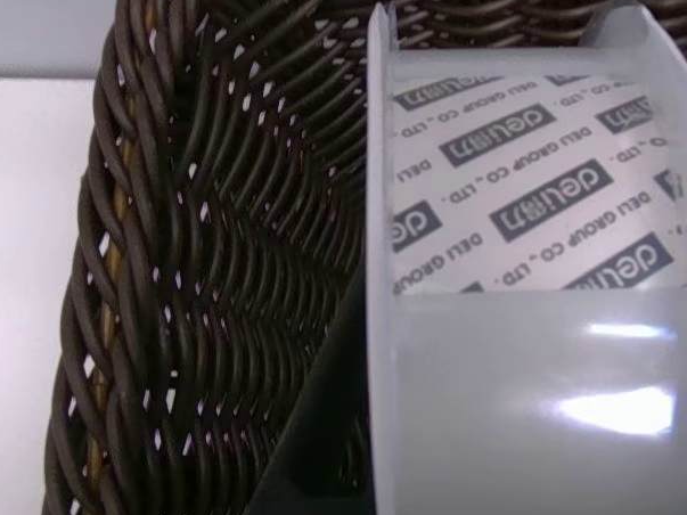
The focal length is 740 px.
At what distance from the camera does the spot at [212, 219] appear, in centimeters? 15.8
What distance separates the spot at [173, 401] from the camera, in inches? 5.6
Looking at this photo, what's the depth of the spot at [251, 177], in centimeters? 17.0
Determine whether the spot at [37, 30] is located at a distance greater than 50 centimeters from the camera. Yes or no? No.
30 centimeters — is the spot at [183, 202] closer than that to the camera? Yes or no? Yes.
